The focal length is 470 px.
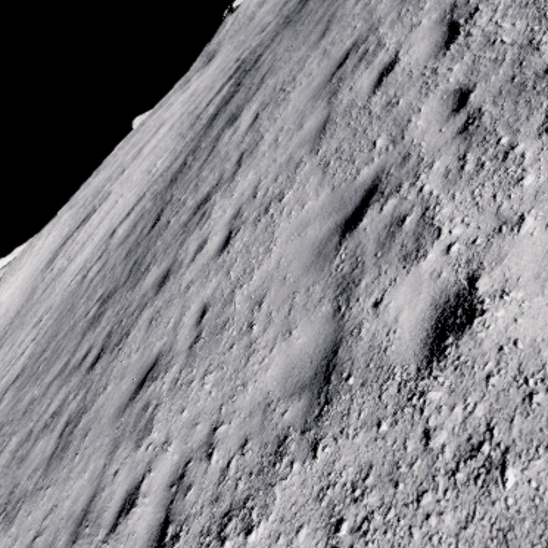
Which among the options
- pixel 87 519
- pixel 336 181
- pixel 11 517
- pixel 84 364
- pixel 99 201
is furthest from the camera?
pixel 99 201

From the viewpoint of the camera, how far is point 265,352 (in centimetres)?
462

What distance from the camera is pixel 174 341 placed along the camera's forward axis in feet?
22.2

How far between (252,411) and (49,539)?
410cm

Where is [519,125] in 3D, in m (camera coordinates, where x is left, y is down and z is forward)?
(-1.85, -1.11, 3.35)

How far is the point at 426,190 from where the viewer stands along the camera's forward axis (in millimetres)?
3866

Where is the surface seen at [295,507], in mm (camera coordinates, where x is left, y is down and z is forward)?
(-158, 1576, 3206)

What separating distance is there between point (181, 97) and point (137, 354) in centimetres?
3144

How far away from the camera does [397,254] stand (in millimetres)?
3742

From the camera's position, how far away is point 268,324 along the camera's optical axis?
16.0 ft

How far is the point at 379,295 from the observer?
3.65 meters

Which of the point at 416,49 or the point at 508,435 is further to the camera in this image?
the point at 416,49

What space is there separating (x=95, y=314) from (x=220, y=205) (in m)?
5.31

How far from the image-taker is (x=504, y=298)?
269 cm

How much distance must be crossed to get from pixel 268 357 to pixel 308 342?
1.89 ft

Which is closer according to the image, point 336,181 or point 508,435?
point 508,435

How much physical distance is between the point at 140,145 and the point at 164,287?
27.1 metres

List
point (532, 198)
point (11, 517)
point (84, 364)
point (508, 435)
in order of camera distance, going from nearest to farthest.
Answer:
point (508, 435) < point (532, 198) < point (11, 517) < point (84, 364)

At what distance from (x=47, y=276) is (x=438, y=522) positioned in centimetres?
2840

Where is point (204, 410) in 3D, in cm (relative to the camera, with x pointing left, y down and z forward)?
(70, 140, 499)

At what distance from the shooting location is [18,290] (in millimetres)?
32332

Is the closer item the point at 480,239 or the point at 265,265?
the point at 480,239

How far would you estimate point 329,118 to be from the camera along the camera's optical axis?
665 cm
